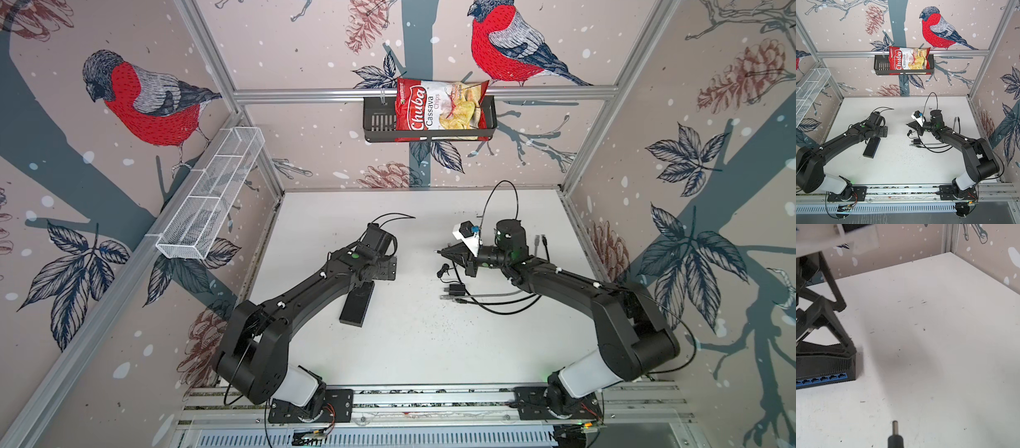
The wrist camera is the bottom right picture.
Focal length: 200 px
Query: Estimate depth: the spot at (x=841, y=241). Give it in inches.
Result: 7.6 in.
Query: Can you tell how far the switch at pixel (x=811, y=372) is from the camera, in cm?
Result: 31.9 cm.
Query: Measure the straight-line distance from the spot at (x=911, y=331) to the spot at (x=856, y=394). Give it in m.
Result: 0.170 m.
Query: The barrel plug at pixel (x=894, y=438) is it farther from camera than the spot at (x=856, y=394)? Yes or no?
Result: No.
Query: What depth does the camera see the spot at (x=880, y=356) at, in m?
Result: 0.376 m.
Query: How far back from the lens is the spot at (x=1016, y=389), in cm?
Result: 31.5 cm.
